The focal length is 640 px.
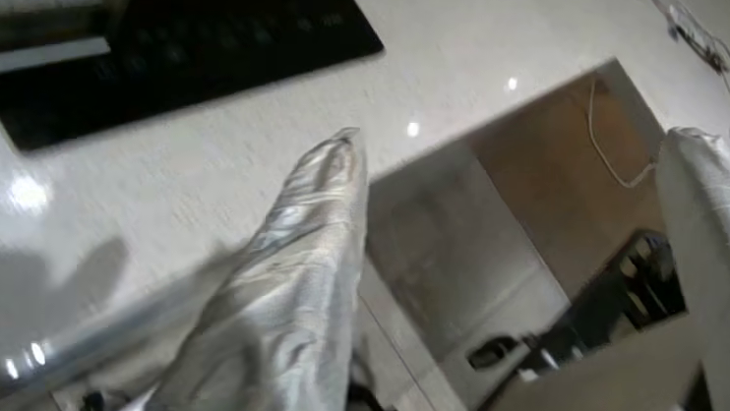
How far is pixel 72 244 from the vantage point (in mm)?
394

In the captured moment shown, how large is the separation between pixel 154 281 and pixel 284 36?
0.747 feet

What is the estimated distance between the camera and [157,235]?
1.380 feet

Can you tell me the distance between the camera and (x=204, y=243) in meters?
0.432

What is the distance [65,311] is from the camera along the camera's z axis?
1.242 feet

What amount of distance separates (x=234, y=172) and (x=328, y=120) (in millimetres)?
96

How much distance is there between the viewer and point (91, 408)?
1.213 ft

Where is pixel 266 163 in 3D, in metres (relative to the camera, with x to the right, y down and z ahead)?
(-0.070, -0.031, 0.479)

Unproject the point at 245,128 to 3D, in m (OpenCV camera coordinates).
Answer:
(-0.085, -0.056, 0.482)

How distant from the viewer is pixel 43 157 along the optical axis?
1.333 ft

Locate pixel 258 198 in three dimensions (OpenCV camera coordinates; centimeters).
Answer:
(-7.3, -0.6, 46.5)

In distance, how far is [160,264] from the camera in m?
0.414

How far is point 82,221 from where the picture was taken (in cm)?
40.3

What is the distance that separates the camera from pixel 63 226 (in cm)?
39.6
